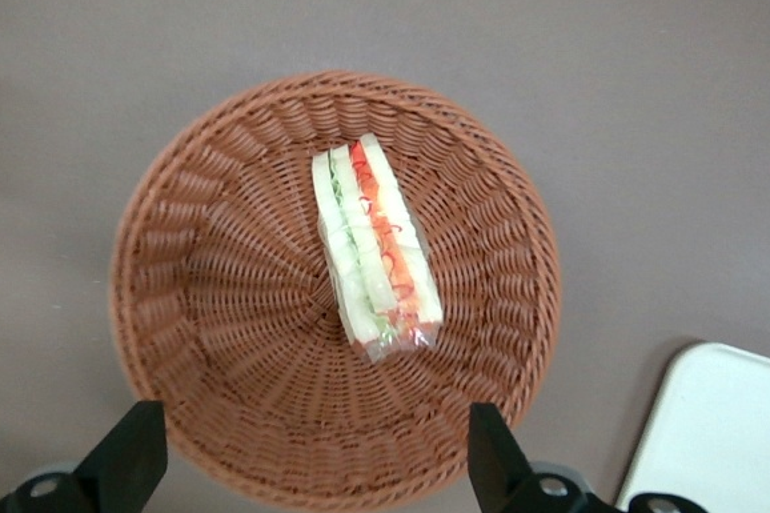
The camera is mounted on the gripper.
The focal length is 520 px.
Judging by the wrist camera, the tool tip reaches alignment with the flat rectangular cream-beige plastic tray @ (717,444) by moving down.
The TCP, moving up or down in the tool frame to center on the small triangular sandwich @ (375,249), needs to go 3.0 cm up.
As far as I can tell, the small triangular sandwich @ (375,249) is 28.1 cm from the camera.
The remaining forward travel before the fingers are even with the flat rectangular cream-beige plastic tray @ (717,444) is 22.5 cm.
Taken left-right from the claw, the small triangular sandwich @ (375,249) is located 2.1 cm to the right.
The lateral move that lines the hand up with the flat rectangular cream-beige plastic tray @ (717,444) is 30.0 cm to the right.
